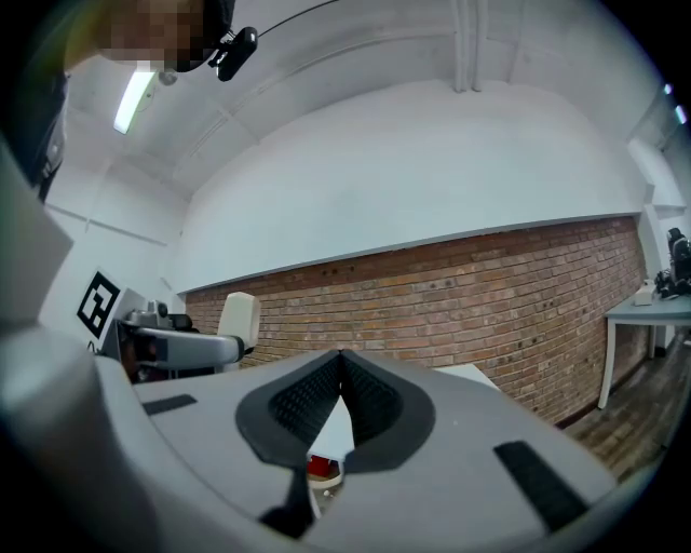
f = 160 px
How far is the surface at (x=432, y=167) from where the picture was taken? I'd estimate 783 mm.
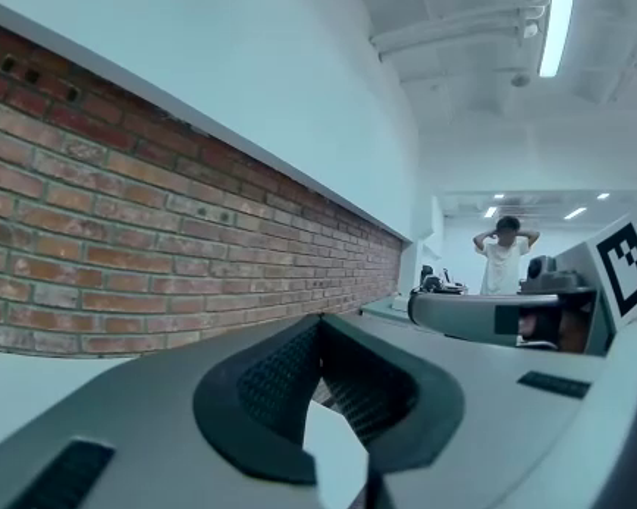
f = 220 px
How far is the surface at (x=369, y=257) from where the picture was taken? I'd estimate 1806 mm.
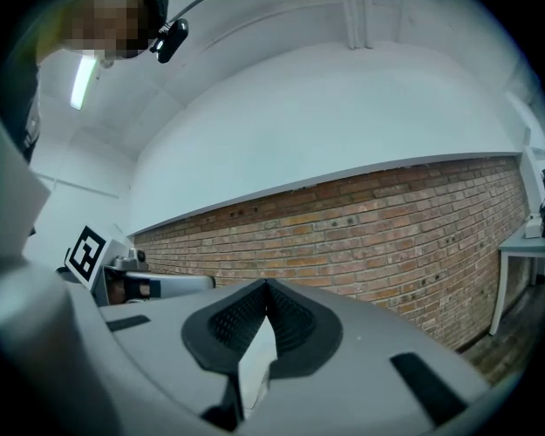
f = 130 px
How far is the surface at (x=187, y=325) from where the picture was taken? I'd estimate 40 mm.
